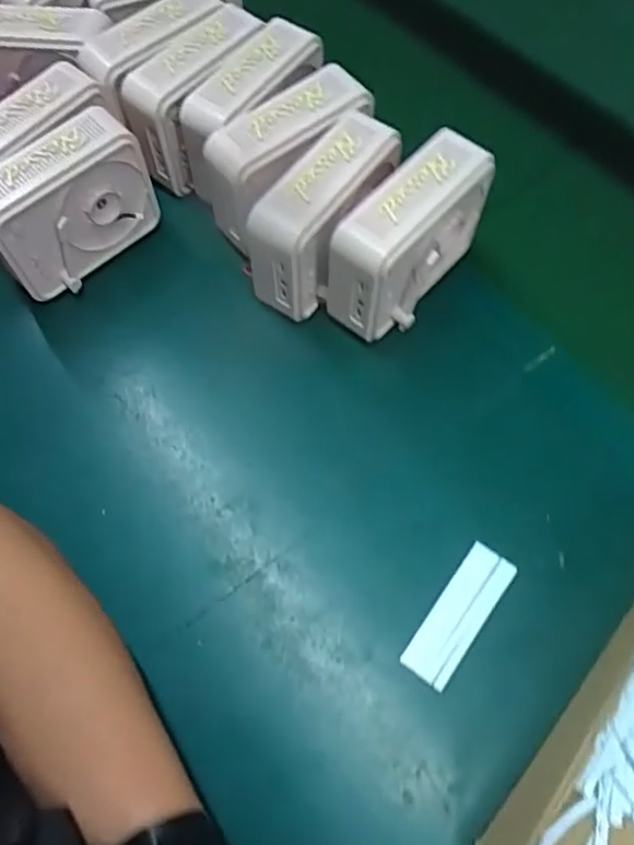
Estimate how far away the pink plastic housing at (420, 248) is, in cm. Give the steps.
Edge pixels: (474, 143), (341, 324)
Real size ≈ 15.9 cm
Apparent size = √((474 - 341)² + (324 - 143)²) = 225 px
Focal length ≈ 620 px
Distance from the camera = focal length × real size / apparent size = 620 × 15.9 / 225 = 43.8 cm
